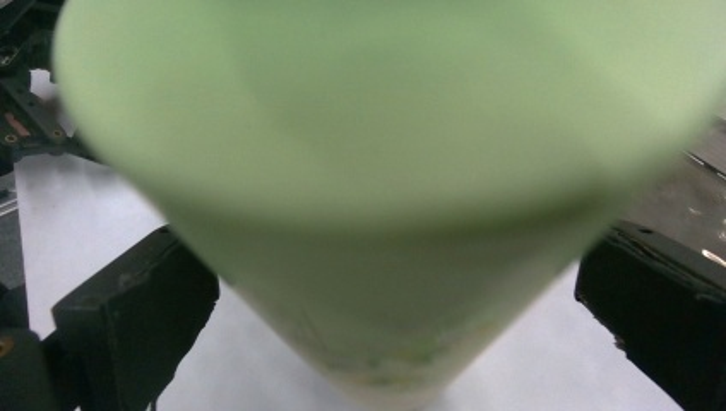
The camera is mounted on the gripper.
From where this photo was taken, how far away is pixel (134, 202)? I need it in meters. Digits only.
0.257
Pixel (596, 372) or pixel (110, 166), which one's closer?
pixel (596, 372)
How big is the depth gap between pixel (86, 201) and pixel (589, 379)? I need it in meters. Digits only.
0.083
